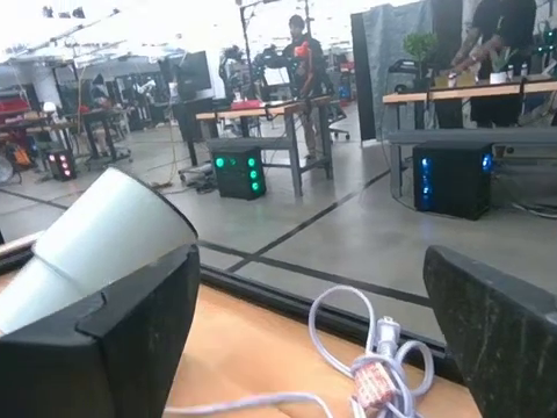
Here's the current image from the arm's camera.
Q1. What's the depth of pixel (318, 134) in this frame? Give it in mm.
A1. About 3224 mm.

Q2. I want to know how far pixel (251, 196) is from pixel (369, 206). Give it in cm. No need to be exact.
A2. About 90 cm.

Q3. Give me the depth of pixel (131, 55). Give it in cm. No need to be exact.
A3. About 406 cm.

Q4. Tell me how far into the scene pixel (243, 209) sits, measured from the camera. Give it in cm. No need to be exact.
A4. About 274 cm.

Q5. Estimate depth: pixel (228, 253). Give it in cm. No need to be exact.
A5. About 209 cm.

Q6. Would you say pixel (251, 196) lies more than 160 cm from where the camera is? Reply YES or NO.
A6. YES.

